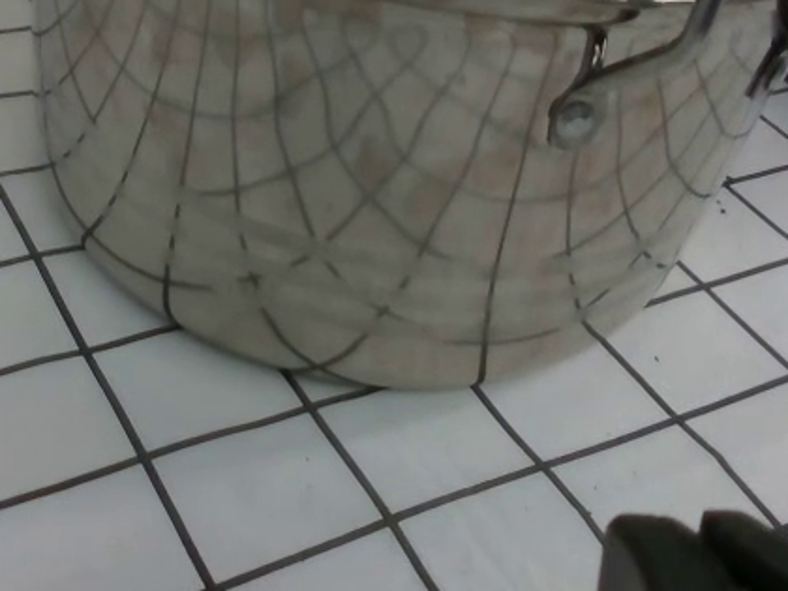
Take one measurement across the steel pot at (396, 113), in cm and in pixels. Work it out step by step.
Physical span ≈ 18.6 cm
Edge pixels: (42, 116), (755, 116)
Apparent span = 755 - 42 = 713 px
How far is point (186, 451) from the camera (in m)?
0.282
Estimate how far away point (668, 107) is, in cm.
25.0
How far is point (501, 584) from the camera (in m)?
0.268
